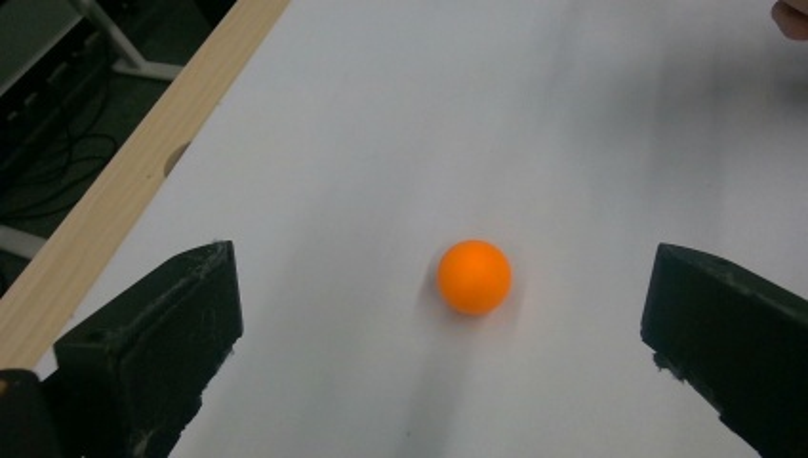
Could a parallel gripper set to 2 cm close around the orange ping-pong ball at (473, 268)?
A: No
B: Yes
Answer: A
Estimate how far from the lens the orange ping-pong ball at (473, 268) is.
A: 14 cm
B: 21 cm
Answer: B
